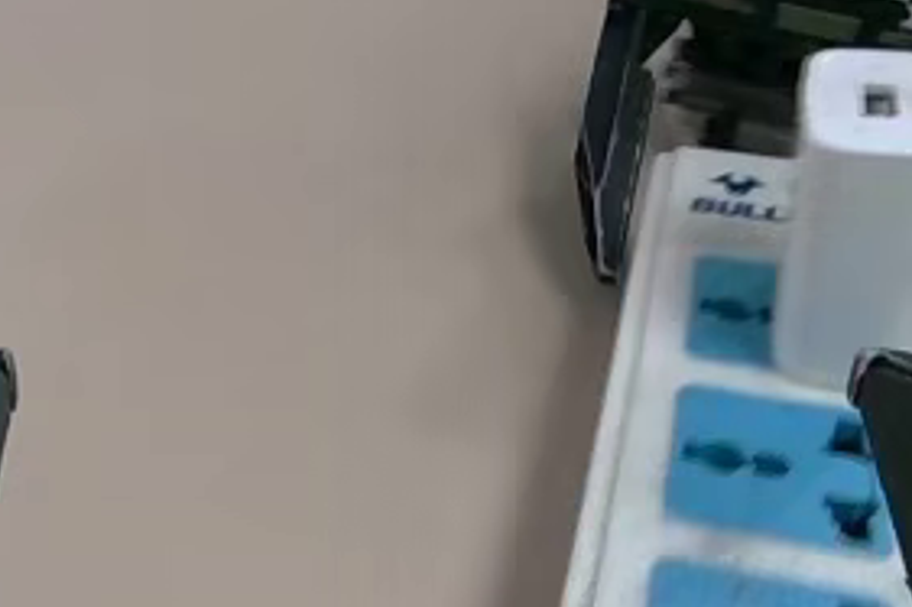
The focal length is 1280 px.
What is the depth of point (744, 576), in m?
0.190
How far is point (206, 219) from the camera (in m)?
0.328
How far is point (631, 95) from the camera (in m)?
0.310
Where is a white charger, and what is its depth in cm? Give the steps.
Location: (881, 124)
Edge pixels: (852, 360), (887, 50)
Apparent size = √((887 - 852)² + (360 - 50)²) = 312 px
Real size ≈ 5.5 cm
Depth = focal length × real size / apparent size = 1280 × 5.5 / 312 = 22.6 cm
